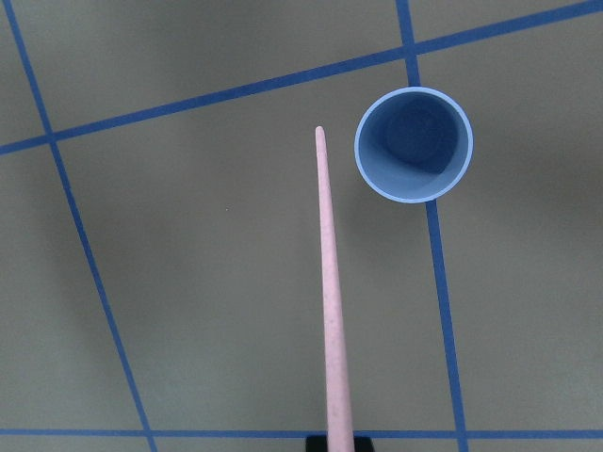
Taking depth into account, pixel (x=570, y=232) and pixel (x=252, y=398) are 0.39 m apart.
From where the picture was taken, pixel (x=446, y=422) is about 0.47 m away.
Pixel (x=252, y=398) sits 0.52 m from the camera.
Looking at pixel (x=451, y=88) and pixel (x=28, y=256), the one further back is pixel (x=28, y=256).
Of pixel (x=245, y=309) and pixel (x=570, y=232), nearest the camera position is pixel (x=570, y=232).
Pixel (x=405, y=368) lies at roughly 0.46 m from the camera.
